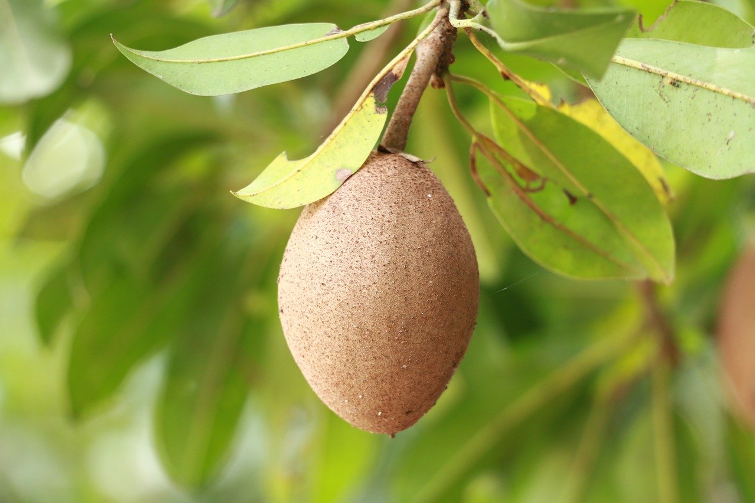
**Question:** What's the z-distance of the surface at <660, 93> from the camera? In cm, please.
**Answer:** 29.6

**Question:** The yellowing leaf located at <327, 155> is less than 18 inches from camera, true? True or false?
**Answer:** True

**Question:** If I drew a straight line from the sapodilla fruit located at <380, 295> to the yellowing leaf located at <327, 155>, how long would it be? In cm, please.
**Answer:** 4.3

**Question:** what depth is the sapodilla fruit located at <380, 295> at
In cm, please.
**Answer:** 28.6

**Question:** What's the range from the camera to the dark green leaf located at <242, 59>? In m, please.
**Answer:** 0.301

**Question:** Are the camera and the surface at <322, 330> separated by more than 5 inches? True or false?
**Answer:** True

